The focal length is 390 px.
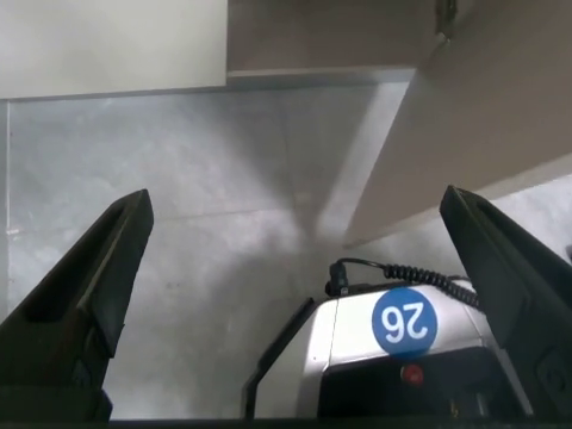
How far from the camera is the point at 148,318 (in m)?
0.728

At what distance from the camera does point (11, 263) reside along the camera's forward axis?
0.704m

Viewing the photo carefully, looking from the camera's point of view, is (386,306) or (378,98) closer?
(386,306)

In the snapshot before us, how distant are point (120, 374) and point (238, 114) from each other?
0.569m

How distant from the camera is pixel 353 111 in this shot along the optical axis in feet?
2.906

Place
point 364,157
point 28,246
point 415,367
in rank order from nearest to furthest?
point 415,367
point 28,246
point 364,157

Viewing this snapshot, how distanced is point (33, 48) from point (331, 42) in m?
0.515

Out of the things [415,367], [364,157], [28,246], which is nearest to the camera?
[415,367]

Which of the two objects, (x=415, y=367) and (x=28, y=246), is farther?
(x=28, y=246)

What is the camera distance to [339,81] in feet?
2.741

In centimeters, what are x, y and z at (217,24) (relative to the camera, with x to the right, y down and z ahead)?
(-9.8, -27.2, 55.1)

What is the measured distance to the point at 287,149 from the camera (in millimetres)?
843

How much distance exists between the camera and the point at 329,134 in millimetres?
866

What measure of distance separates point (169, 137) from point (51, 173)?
0.242 meters

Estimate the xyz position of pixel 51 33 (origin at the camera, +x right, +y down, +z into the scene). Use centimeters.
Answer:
(-32.0, -24.7, 51.6)

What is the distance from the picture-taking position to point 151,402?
2.315 feet

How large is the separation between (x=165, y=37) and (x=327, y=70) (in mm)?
316

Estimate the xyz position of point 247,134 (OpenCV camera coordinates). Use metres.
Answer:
(-0.084, -0.173, 0.834)

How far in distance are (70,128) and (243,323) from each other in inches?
20.73

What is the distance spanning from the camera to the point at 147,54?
0.593 meters

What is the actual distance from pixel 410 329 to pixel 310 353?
0.308 feet

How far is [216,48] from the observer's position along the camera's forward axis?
60.7cm

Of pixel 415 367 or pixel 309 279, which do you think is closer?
pixel 415 367
